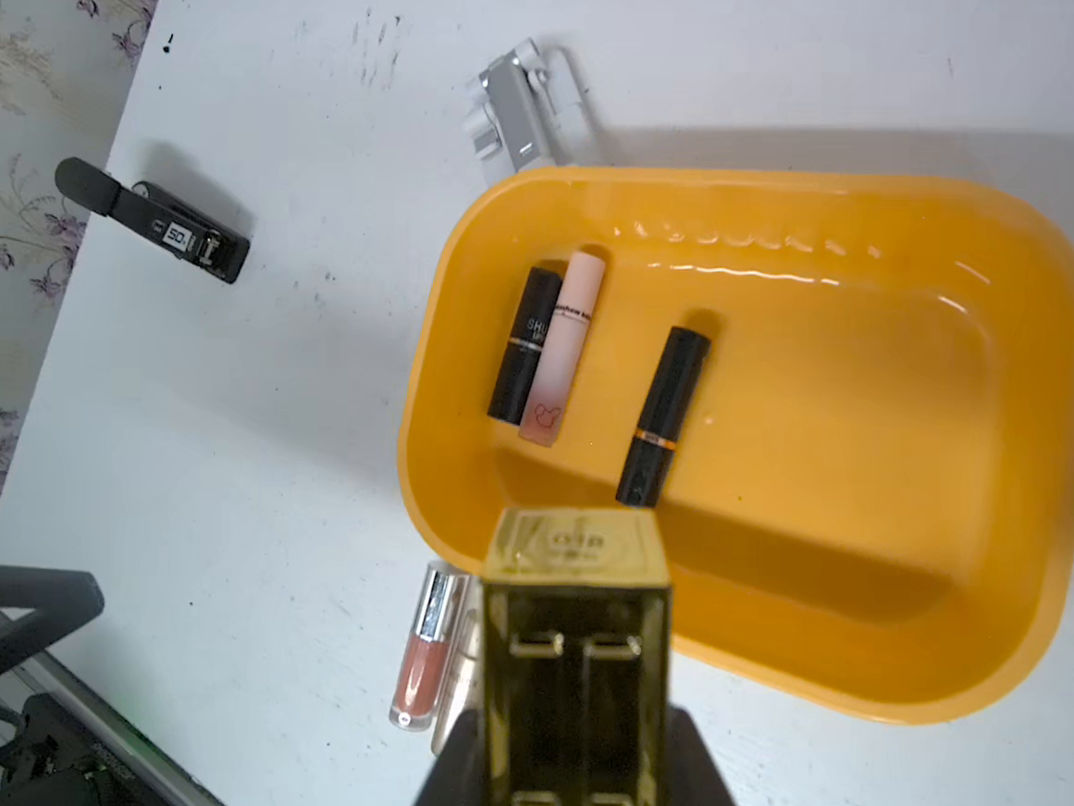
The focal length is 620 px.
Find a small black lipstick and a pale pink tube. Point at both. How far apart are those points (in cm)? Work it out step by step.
Small black lipstick: pixel (546, 284), depth ≈ 31.2 cm
Pale pink tube: pixel (546, 403), depth ≈ 30.4 cm
Gap across the image ≈ 5.5 cm
Depth gap = 31.2 − 30.4 = 0.8 cm
Distance = √(gap across the image² + depth gap²) = √(5.5² + 0.8²) = 5.6 cm
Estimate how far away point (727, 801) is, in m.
0.074
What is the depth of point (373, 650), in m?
0.344
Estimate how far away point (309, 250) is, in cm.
41.5
